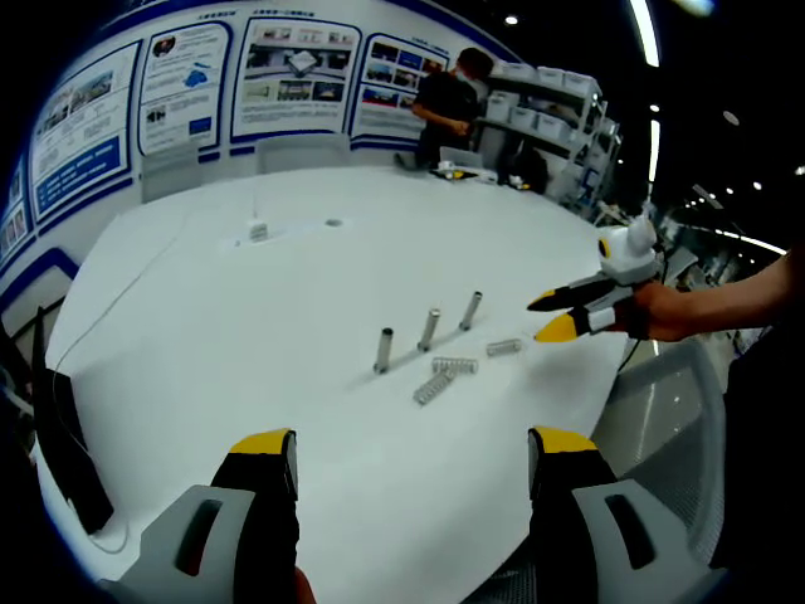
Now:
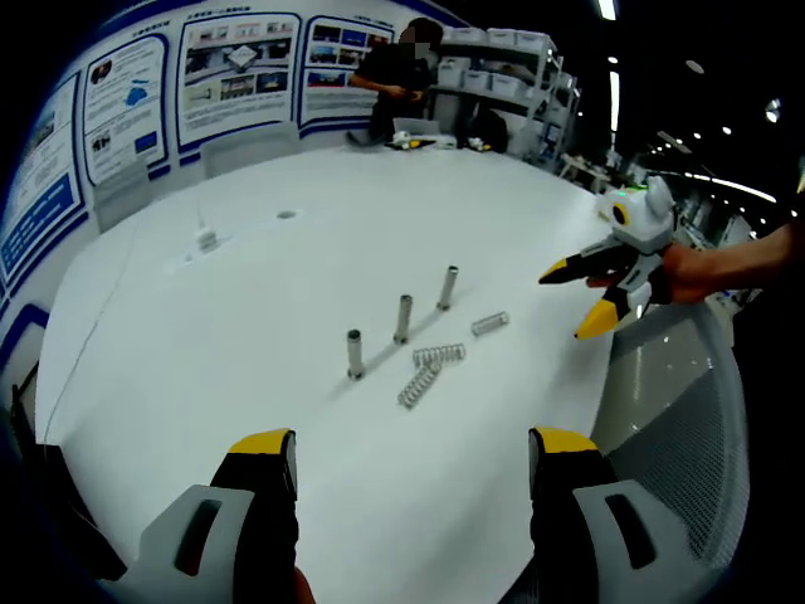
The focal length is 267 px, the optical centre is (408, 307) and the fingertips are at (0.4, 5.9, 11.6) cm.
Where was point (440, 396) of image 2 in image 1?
[451, 400]
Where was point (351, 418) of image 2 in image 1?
[369, 405]
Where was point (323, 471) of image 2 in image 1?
[334, 453]
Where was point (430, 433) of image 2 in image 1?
[437, 429]
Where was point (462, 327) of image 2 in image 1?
[478, 346]
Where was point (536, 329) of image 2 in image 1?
[544, 358]
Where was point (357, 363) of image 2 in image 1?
[384, 358]
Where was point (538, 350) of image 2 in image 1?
[544, 377]
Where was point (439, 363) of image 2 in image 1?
[454, 371]
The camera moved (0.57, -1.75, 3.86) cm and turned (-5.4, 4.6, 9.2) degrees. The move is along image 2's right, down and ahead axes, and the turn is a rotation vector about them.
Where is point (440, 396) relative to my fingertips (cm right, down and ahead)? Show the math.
In image 1: (451, 400)
Lens distortion: small
Without the rotation = (451, 400) rotated by (5.4, -4.6, -9.2) degrees = (440, 366)
Shift in y = 366 - 396 = -30 px
Pixels from centre = 366 - 307 = 59 px
Depth = (focal length × move down - pixels from centre × move ahead) / shift = (267 × (-1.75) - 59 × 3.86) / (-30) = (-467.25 - 227.74) / (-30) = -694.99 / (-30) = 23.2 cm
Right of the camera ≈ 3.0 cm
Down from the camera ≈ 8.0 cm
Offset = (right, down, depth) - fingertips = (3.0, 8.0, 23.2) - (0.4, 5.9, 11.6) = (2.6, 2.1, 11.6) cm
Would closing now pinch that exact spot? no
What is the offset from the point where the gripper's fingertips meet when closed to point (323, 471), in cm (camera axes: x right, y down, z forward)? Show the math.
In image 1: (334, 453)
Lens distortion: too large to triangulate
Estimated depth ≈ 17.2 cm
Right of the camera ≈ -6.6 cm
Down from the camera ≈ 12.7 cm
Offset = (right, down, depth) - fingertips = (-6.6, 12.7, 17.2) - (0.4, 5.9, 11.6) = (-7.0, 6.8, 5.6) cm
Would closing now pinch that exact spot? no
